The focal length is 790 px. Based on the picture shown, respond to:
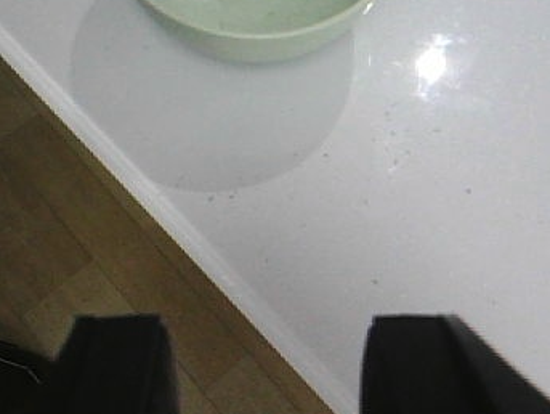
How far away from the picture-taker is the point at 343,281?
346 millimetres

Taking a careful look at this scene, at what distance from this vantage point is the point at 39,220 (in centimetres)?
116.1

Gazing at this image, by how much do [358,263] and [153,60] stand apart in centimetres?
13.9

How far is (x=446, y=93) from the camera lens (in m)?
0.38

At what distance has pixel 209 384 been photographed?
1.09 metres

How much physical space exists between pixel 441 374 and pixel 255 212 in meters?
0.26

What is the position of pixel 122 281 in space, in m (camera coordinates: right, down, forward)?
(-0.219, 0.107, 1.135)

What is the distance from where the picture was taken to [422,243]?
1.164 ft

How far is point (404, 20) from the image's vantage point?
1.298 feet

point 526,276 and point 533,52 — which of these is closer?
point 526,276

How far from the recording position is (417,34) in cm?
39.3

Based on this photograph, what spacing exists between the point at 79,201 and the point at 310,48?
886mm

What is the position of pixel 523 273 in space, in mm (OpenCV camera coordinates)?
(108, 29, 352)

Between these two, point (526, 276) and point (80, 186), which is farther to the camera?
point (80, 186)

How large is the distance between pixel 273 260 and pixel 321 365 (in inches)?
1.91

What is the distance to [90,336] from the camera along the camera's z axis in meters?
0.10

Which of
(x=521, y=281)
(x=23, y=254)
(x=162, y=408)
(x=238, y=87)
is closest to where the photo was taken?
(x=162, y=408)

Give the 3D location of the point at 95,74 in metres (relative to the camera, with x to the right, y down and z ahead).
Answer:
(-0.087, -0.064, 0.376)

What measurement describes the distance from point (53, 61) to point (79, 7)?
0.108 feet

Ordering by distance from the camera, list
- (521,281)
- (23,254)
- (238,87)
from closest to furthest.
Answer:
(521,281) < (238,87) < (23,254)

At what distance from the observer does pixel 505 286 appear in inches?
13.76

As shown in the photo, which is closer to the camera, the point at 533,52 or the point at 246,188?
the point at 246,188

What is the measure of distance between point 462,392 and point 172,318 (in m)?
1.05
